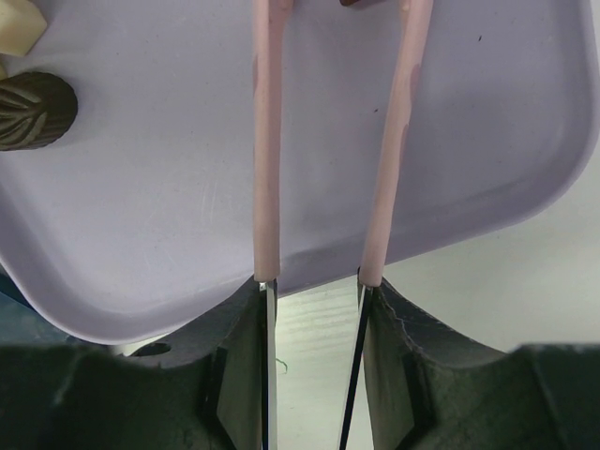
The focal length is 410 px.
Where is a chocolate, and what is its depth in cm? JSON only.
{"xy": [20, 112], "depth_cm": 13.8}
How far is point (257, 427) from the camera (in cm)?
10.0
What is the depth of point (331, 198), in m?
0.159
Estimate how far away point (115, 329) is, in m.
0.183
